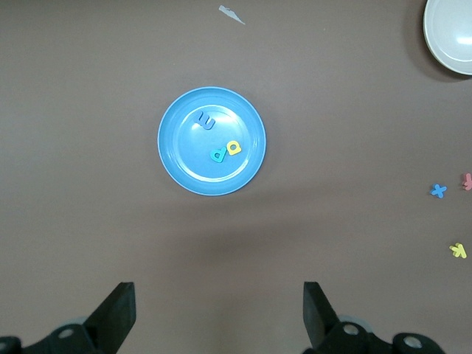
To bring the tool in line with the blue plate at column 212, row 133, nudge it left.
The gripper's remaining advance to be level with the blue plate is 0.387 m.
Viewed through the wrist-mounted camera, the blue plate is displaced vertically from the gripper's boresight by 0.118 m up.
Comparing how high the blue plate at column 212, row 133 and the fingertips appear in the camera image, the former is higher.
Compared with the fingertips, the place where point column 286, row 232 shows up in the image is higher.
